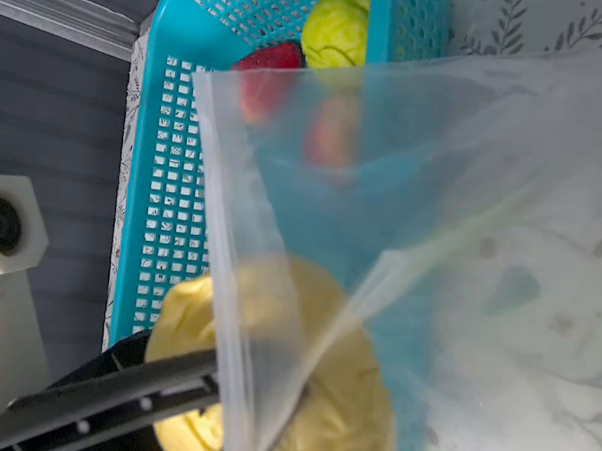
**Is it the point at x=24, y=11 or the point at x=273, y=26 that's closer to the camera?
A: the point at x=24, y=11 B: the point at x=273, y=26**
B

**I need to know which is nearer the camera, the point at x=495, y=436 or the point at x=62, y=115.
A: the point at x=495, y=436 B: the point at x=62, y=115**
A

**How far does the camera sit from the point at x=180, y=110?
A: 238mm B: 423mm**
B

**need distance the point at x=273, y=26 to the point at x=495, y=436
A: 313mm B: 66mm C: 681mm D: 144mm**
A

**depth of the point at x=536, y=387
A: 262mm B: 556mm**
A

